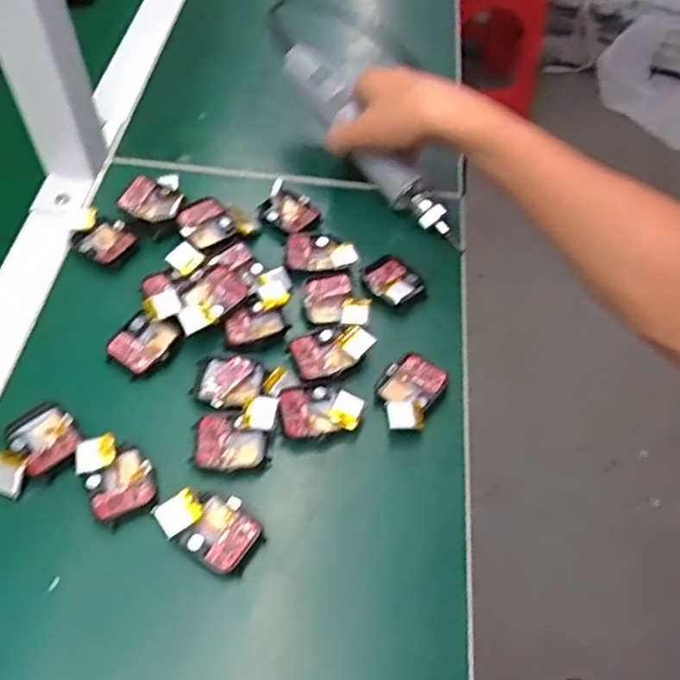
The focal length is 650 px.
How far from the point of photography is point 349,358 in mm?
430

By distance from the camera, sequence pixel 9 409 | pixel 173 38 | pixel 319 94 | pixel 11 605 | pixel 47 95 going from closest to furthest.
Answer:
pixel 11 605, pixel 9 409, pixel 47 95, pixel 319 94, pixel 173 38

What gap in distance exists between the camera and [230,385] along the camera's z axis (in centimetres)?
41.1

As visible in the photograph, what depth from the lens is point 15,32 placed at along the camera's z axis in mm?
428

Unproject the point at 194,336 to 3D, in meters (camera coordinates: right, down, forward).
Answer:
(-0.097, -0.003, 0.433)

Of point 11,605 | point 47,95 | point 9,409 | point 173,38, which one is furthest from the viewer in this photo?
point 173,38

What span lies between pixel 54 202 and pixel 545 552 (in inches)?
37.81

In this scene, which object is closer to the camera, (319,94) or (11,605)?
(11,605)

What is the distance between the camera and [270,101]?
75.1cm

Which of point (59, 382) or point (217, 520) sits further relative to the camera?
point (59, 382)

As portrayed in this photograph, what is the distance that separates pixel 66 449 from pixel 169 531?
8.3 centimetres

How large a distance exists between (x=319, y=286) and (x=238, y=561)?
19.7 cm

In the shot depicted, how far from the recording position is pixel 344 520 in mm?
385

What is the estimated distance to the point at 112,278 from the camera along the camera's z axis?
1.528 feet

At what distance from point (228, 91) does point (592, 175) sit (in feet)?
1.60

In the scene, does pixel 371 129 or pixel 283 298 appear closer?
pixel 283 298

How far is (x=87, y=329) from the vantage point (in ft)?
1.46

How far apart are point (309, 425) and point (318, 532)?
6.4 centimetres

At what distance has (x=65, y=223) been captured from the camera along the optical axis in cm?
49.4

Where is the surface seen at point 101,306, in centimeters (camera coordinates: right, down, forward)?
(-16.7, -2.3, 45.4)

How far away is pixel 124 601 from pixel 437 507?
187 mm

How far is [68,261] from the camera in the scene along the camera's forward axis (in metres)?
0.48

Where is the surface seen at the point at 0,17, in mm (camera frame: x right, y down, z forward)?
(-220, -209, 421)
